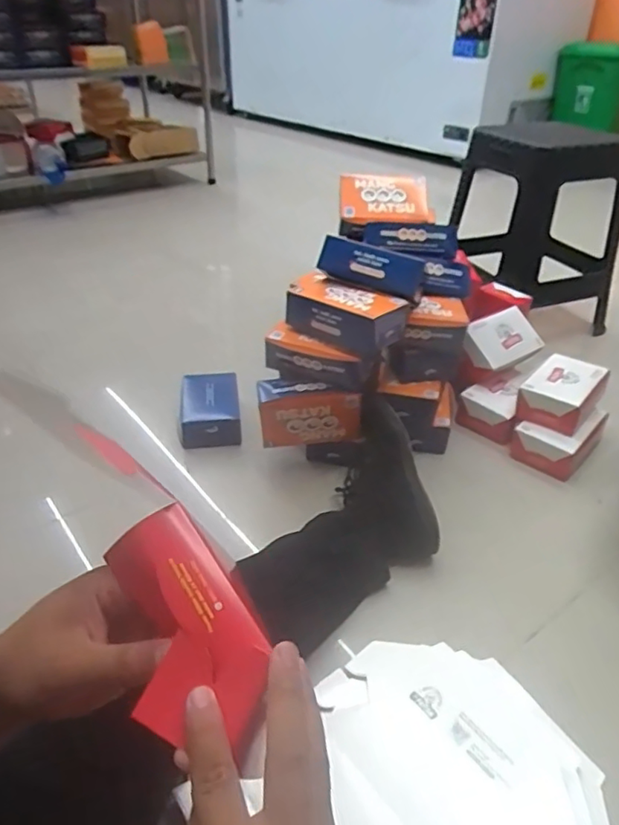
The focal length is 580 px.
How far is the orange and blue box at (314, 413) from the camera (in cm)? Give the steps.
Opposite edges: (258, 412), (360, 412)
True span ≈ 17.5 cm
Apparent span = 360 − 258 = 102 px
Distance = focal length × true span ÷ apparent span = 580 × 17.5 ÷ 102 = 99.5 cm
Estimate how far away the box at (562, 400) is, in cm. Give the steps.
Opposite edges: (521, 384), (595, 406)
True span ≈ 14.5 cm
Apparent span = √((595 − 521)² + (406 − 384)²) = 77 px
Distance = focal length × true span ÷ apparent span = 580 × 14.5 ÷ 77 = 109.2 cm
